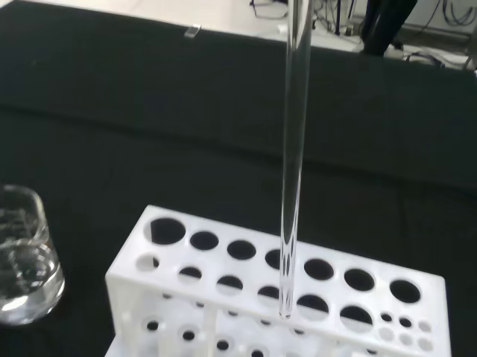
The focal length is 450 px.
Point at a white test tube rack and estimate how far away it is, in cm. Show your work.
Pixel: (224, 297)
Opposite edges: (106, 281), (444, 281)
Size in pixels = 444 - 106 = 338 px
True size ~ 23.5 cm
Distance = focal length * true size / size in pixels = 450 * 23.5 / 338 = 31.3 cm
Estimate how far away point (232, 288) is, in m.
0.31
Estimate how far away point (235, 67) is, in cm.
72.0
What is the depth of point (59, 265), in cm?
39.1
